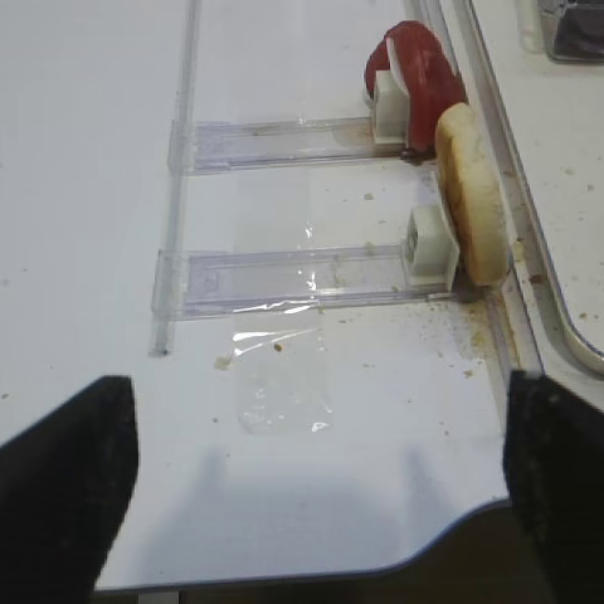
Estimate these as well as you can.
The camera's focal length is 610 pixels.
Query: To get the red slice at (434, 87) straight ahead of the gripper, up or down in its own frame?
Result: Shift up.
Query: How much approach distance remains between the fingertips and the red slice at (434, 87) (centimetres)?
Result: 24.3cm from the fingertips.
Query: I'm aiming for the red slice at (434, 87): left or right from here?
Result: I'm going with right.
